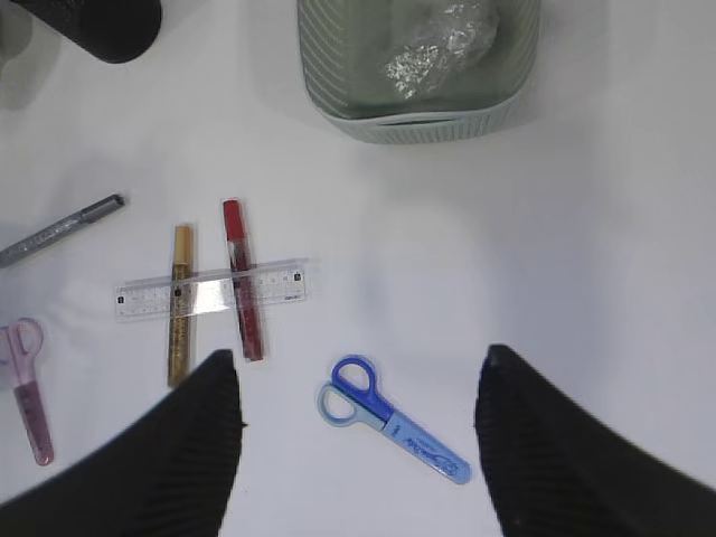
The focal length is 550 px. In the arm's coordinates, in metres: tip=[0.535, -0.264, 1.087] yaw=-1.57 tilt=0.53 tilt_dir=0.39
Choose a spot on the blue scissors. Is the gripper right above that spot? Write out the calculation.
Blue scissors: pixel (391, 421)
Spot straight below the gripper: (433, 306)
Offset right in the picture ≈ -0.032 m
Offset up in the picture ≈ -0.084 m
Picture right, in the arm's axes = (cos(yaw), sin(yaw)) = (cos(-1.57), sin(-1.57)) = (0.001, -1.000)
Picture up, in the arm's axes = (-sin(yaw), cos(yaw)) = (1.000, 0.001)
Move = offset right · picture right + offset up · picture up = -0.032 · (0.001, -1.000) + (-0.084) · (1.000, 0.001) = (-0.084, 0.032) m
Target = tip + move = (0.535, -0.264) + (-0.084, 0.032) = (0.451, -0.232) m
Length of the move = √((-0.084)² + 0.032²) = 0.090 m
Lined up (within 0.02 m)? 0.090 ≥ 0.02, so no
